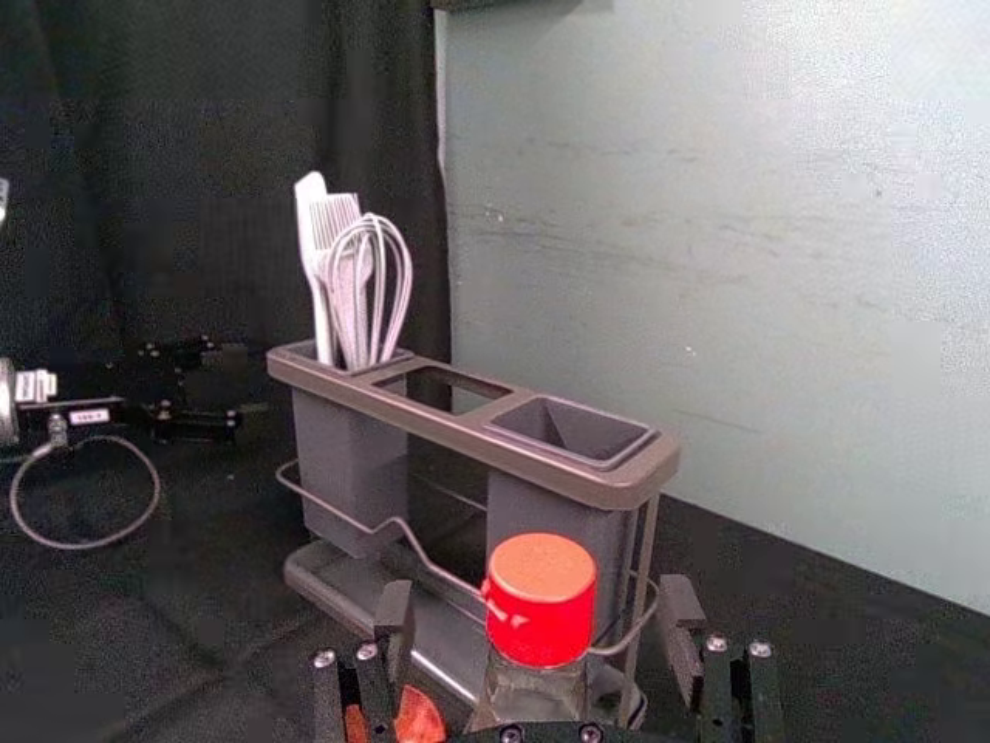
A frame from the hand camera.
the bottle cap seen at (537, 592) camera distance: 15.1 cm
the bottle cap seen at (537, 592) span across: 2.9 cm
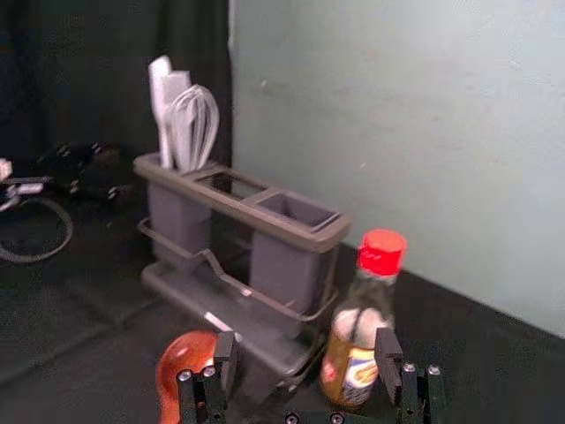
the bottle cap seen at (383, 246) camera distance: 24.3 cm
